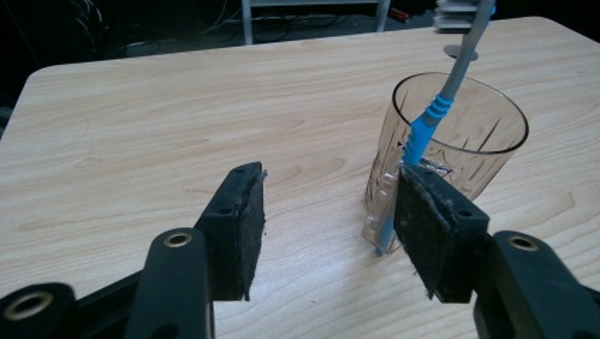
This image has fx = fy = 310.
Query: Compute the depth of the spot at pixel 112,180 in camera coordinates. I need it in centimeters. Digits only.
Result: 25.7
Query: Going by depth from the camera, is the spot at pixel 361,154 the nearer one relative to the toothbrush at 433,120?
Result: no
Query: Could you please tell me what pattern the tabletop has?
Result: The tabletop has a pale wood-grain pattern.
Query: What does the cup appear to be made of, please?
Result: Clear glass or plastic.
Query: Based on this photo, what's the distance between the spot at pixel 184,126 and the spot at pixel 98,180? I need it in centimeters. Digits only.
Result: 9.0
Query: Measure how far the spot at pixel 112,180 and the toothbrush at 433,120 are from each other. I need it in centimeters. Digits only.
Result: 25.0
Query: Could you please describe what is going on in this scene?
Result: A black two-fingered gripper is open above a light-coloured table. Near its right finger, a blue and grey toothbrush leans in a see-through tumbler. The background behind the table is dark, with some cables visible.
